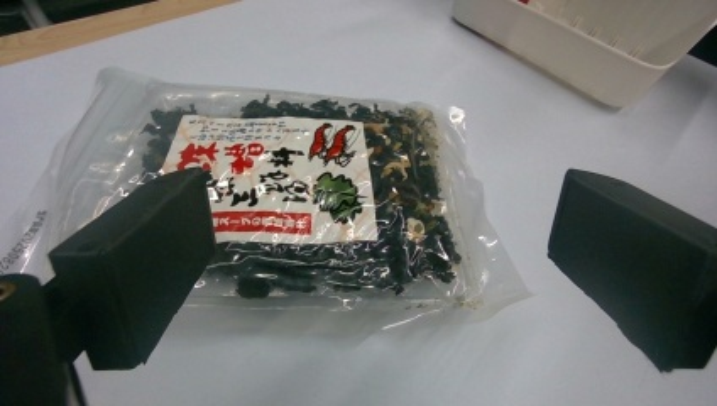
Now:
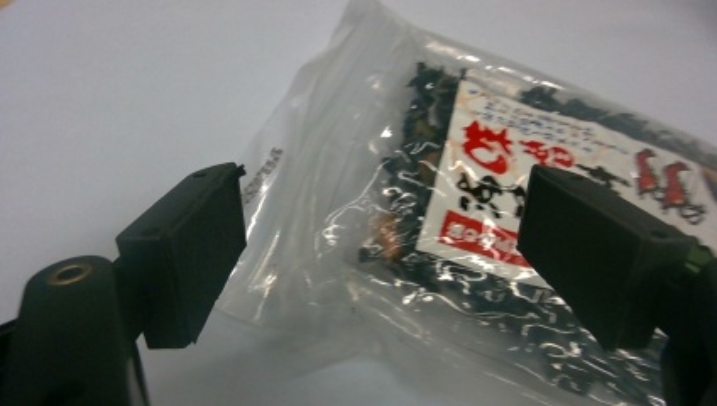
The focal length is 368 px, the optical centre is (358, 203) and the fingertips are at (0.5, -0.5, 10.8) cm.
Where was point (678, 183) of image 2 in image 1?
[343, 141]
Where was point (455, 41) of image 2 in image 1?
[187, 84]
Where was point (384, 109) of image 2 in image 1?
[123, 155]
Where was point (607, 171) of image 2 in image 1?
[288, 149]
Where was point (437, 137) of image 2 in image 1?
[159, 165]
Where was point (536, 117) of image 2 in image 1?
[243, 125]
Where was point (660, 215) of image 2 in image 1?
[320, 169]
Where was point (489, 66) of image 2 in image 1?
[213, 96]
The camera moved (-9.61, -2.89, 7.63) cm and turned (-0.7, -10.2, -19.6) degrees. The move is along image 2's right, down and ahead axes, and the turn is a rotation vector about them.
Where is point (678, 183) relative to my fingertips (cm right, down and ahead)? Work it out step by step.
Match in image 1: (343, 141)
Lens distortion: small
With the camera's turn undone = (343, 141) rotated by (0.7, 10.2, 19.6) degrees = (431, 145)
Shift in x = 431 - 678 = -247 px
Pixels from centre = 431 - 358 = 73 px
Depth = (focal length · move right - pixels from centre · move ahead) / shift = (368 · (-9.61) - 73 · 7.63) / (-247) = (-3536.48 - 556.99) / (-247) = -4093.47 / (-247) = 16.6 cm
Right of the camera ≈ 14.6 cm
Down from the camera ≈ -0.9 cm
From the fingertips = (right, down, depth) - fingertips = (14.6, -0.9, 16.6) - (0.5, -0.5, 10.8) = (14.1, -0.4, 5.8) cm
If I closed now, would that point be between the fingertips? no
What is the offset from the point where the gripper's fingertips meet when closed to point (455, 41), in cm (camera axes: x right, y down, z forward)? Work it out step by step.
Match in image 1: (187, 84)
Lens distortion: small
With the camera's turn undone = (187, 84) rotated by (0.7, 10.2, 19.6) degrees = (306, 48)
Shift in x = 306 - 455 = -149 px
Pixels from centre = 306 - 358 = -52 px
Depth = (focal length · move right - pixels from centre · move ahead) / shift = (368 · (-9.61) - (-52) · 7.63) / (-149) = (-3536.48 - (-396.76)) / (-149) = -3139.72 / (-149) = 21.1 cm
Right of the camera = (x - centre x) · depth / focal length = (455 - 358) · 21.1 / 368 = 5.6 cm
Down from the camera = (y - centre y) · depth / focal length = (41 - 203) · 21.1 / 368 = -9.3 cm
From the fingertips = (right, down, depth) - fingertips = (5.6, -9.3, 21.1) - (0.5, -0.5, 10.8) = (5.1, -8.8, 10.3) cm
If I closed now, would that point be between the fingertips? no
